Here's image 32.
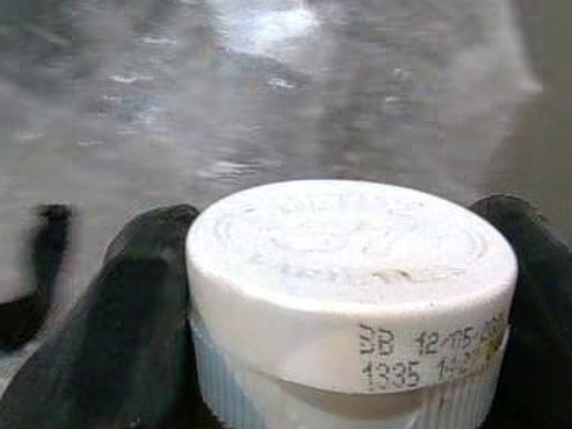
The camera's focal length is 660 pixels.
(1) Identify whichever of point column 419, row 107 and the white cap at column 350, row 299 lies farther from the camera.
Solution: Point column 419, row 107
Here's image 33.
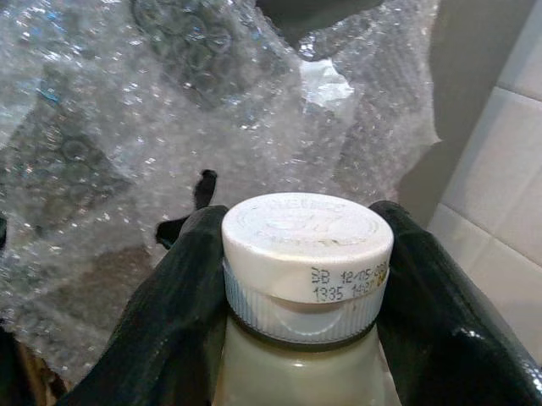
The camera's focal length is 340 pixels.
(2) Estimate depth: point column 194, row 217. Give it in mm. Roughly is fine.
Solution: ~85mm
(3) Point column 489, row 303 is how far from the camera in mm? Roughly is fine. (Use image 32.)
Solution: ~64mm
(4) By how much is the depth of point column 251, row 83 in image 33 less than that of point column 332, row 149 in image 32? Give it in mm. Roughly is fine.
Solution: 58mm
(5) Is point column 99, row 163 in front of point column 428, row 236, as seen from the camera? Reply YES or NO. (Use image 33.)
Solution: NO
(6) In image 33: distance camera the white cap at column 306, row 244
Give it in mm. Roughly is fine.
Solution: ~64mm
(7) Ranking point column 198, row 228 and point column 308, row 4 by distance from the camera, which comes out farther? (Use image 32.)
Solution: Point column 308, row 4
